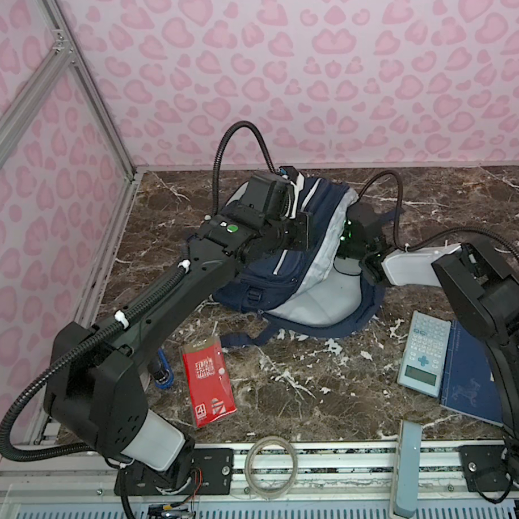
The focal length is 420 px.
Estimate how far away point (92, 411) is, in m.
0.43
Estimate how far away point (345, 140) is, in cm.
120.6
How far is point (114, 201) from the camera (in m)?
1.21
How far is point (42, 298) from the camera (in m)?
0.90
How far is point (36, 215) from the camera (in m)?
0.88
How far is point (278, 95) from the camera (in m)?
1.09
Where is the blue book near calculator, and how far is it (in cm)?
(469, 385), 83.4 cm
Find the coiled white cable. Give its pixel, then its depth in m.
(265, 439), 0.765 m
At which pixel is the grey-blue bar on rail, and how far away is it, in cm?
(409, 460), 75.1 cm
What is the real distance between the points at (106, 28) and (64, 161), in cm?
31.9
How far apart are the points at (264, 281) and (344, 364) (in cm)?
23.8
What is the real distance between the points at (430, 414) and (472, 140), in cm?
74.1
